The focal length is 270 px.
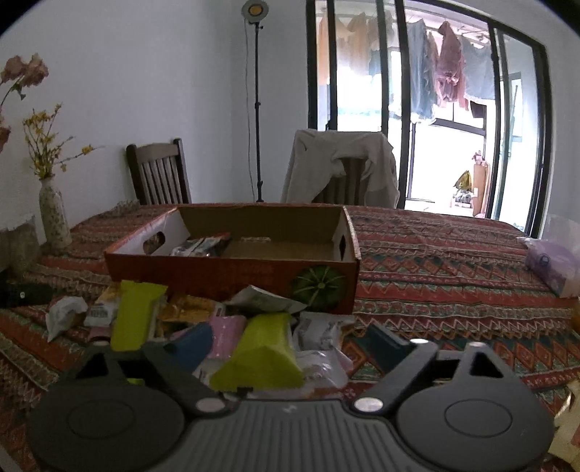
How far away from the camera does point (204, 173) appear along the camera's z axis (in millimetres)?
1568

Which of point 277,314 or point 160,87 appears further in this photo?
point 160,87

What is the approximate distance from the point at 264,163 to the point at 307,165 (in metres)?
0.816

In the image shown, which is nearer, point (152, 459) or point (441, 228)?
point (152, 459)

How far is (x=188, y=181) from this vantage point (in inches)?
50.03

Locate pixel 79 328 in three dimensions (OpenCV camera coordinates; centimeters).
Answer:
(-27.7, 8.7, 26.5)

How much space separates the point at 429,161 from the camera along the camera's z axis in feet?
10.125

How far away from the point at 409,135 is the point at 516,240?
161.1 centimetres

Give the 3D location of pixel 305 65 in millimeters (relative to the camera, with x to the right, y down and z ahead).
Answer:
(112, -1488, 1643)

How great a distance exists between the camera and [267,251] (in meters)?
0.470

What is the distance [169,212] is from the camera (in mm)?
473

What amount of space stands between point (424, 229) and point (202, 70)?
5.166 feet

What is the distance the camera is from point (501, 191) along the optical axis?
5.930 ft

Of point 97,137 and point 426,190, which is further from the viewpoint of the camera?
point 426,190

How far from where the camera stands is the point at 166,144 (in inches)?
42.96

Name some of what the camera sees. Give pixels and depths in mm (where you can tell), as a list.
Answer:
- box [232, 276]: 288 mm
- yellow-green packet [262, 354]

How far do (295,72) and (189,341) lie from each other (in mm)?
2136

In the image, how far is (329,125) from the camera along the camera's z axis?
6.080 ft
